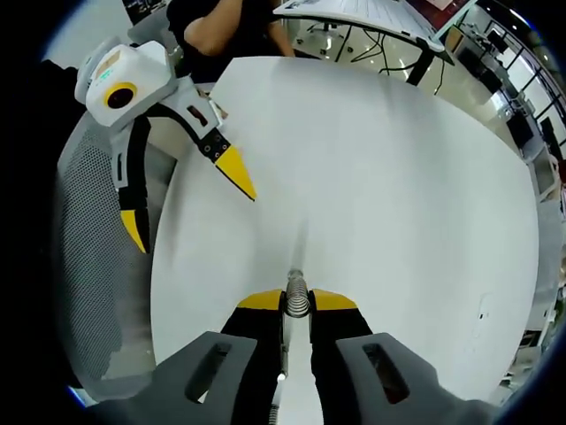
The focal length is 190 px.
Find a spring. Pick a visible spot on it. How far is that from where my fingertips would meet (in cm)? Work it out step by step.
Where the fingertips would meet: at (296, 294), depth ≈ 12.5 cm
Spring: at (298, 297), depth ≈ 10.7 cm
Forward = object depth − fingertip depth = 10.7 − 12.5 = -1.8 cm
Right of the fingertips ≈ 0.1 cm
Down from the fingertips ≈ -0.8 cm
Straight-line distance = √(forward² + right² + down²) = √((-1.8)² + 0.1² + (-0.8)²) = 2.0 cm
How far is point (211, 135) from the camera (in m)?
0.137
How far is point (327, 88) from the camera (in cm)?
27.6
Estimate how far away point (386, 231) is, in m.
0.216
